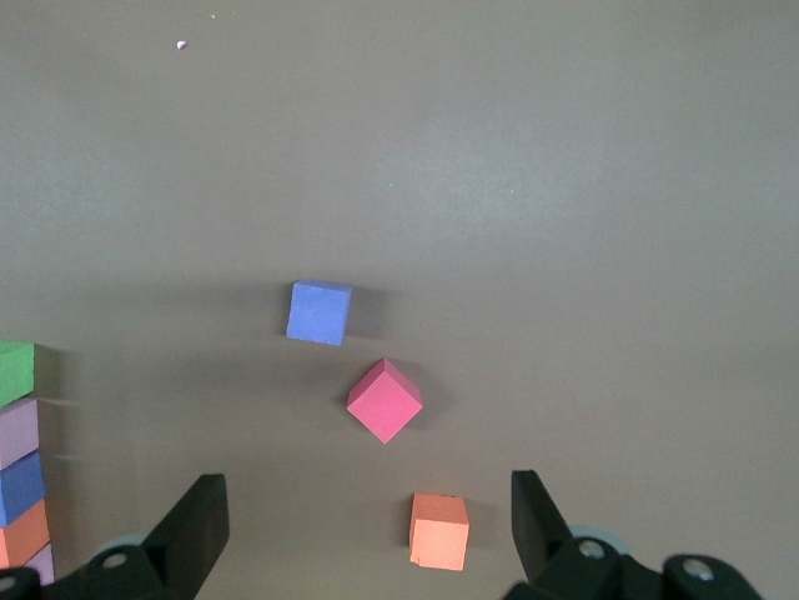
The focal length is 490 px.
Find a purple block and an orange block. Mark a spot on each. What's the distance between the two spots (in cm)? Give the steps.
Purple block: at (18, 418), depth ~ 54.6 cm
Orange block: at (440, 521), depth ~ 54.8 cm
Offset across the image ~ 49.5 cm
Depth offset = 54.8 - 54.6 = 0.2 cm
Distance = sqrt(offset across the image**2 + depth offset**2) = sqrt(49.5**2 + 0.2**2) = 49.5 cm
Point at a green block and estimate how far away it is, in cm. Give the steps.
Position in the image: (15, 353)
Opposite edges: (16, 341), (16, 399)
Size in pixels = 399 - 341 = 58 px
Actual size ~ 6.6 cm
Depth = focal length * actual size / size in pixels = 490 * 6.6 / 58 = 55.8 cm
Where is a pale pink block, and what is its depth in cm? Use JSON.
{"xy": [40, 559], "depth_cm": 58.8}
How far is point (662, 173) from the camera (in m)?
0.55
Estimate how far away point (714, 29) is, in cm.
52.5
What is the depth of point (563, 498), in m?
0.61
